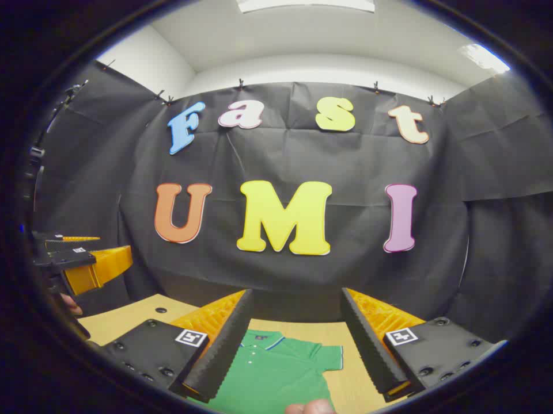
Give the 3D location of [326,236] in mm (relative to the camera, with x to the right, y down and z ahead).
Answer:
(186, 125, 659)

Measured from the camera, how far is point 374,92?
807 mm

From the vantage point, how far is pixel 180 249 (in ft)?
2.342

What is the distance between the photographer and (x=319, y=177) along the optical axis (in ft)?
2.375

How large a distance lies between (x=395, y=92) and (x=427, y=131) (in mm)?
388

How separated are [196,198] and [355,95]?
1071 mm

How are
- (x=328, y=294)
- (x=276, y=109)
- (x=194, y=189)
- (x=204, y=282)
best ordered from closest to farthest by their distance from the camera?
(x=328, y=294)
(x=204, y=282)
(x=194, y=189)
(x=276, y=109)

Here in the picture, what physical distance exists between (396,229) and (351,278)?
0.282 metres

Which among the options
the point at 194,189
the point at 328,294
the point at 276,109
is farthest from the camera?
the point at 276,109

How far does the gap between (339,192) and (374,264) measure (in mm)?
351

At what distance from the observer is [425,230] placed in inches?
23.33

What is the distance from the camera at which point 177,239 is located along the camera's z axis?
0.728 meters

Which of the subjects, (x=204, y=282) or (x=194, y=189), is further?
(x=194, y=189)

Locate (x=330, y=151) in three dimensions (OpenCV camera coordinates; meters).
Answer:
(0.235, -0.280, 0.753)

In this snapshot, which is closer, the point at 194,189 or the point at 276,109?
the point at 194,189

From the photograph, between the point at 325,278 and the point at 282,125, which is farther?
the point at 282,125

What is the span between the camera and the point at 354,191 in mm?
685

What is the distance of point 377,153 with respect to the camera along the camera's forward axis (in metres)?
0.715

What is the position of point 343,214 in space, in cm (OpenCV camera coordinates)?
(25.2, 3.0, 66.9)

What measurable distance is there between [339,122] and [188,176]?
2.582ft

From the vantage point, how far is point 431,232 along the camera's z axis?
1.926 feet

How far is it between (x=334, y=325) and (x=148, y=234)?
96.5cm

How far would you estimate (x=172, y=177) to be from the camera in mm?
807
